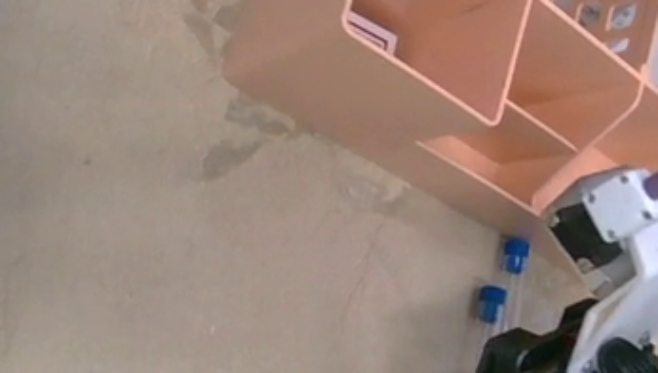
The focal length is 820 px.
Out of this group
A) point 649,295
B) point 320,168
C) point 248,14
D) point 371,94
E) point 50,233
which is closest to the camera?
point 649,295

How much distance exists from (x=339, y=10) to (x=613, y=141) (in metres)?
0.223

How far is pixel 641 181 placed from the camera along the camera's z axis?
0.961 ft

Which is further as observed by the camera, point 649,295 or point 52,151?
point 52,151

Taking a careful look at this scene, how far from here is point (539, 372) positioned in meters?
0.302

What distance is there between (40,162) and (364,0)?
0.169m

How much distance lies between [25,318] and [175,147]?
3.81 inches

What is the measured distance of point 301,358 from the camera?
38.0 cm

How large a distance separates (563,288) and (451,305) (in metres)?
0.090

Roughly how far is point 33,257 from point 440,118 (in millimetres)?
173

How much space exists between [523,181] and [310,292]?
4.92 inches

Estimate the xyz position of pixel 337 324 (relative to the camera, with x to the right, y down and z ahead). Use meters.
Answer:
(0.003, 0.067, 0.394)

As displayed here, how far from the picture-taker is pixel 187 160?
35.4 cm

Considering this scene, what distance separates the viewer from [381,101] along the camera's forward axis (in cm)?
34.6

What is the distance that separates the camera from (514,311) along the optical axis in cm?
46.6

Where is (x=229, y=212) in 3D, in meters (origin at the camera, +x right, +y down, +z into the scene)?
(-0.045, 0.012, 0.364)

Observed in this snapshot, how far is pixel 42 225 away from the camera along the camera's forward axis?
0.313 m

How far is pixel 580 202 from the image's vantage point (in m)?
0.293

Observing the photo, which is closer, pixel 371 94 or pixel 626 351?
pixel 626 351

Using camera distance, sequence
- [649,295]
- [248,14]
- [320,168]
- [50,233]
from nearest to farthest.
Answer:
[649,295]
[50,233]
[248,14]
[320,168]

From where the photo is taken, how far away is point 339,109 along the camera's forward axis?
1.202 feet

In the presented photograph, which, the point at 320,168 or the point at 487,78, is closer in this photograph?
the point at 487,78

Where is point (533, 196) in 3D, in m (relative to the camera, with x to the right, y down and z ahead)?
(0.100, 0.007, 0.420)
